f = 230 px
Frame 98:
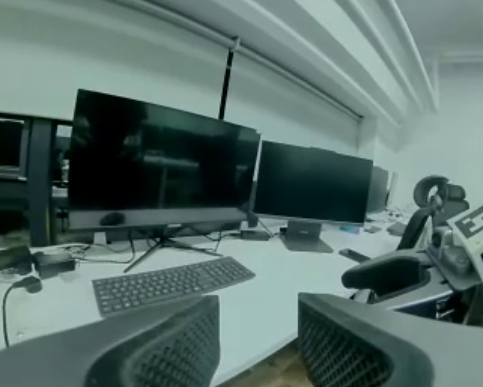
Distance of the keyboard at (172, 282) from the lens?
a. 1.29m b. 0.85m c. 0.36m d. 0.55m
d.
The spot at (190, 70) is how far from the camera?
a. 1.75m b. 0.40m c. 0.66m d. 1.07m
d.
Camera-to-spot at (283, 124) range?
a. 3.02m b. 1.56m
b.
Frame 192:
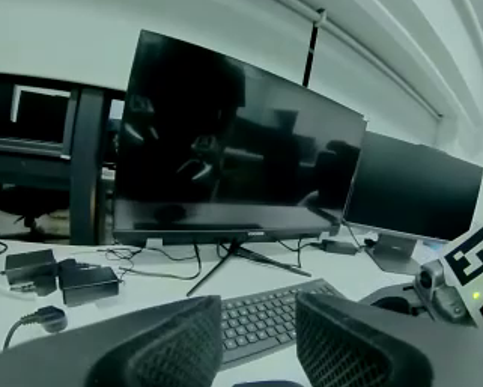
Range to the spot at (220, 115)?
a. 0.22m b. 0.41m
b.
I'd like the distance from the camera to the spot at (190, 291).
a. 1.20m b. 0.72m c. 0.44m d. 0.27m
c.
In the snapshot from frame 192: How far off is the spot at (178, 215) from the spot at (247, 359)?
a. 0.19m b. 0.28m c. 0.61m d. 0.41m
b.
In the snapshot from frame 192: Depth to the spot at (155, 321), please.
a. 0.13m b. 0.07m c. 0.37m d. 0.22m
b.
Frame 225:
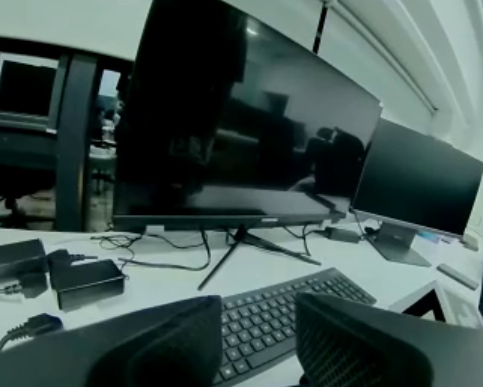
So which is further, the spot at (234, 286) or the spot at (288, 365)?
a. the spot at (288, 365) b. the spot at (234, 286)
b.
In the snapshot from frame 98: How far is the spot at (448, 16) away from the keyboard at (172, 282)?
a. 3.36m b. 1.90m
a.
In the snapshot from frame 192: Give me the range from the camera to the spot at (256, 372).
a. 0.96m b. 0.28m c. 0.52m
b.
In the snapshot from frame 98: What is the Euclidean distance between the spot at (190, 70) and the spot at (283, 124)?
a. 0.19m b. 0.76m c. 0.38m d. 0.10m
b.
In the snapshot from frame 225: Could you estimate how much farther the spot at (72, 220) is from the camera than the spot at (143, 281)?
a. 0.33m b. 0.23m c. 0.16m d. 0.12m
a.
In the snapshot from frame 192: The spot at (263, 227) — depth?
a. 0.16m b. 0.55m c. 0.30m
b.
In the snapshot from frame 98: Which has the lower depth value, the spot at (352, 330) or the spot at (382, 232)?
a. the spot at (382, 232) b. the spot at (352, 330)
b.
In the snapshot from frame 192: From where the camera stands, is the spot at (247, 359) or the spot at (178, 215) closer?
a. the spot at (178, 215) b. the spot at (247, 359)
b.
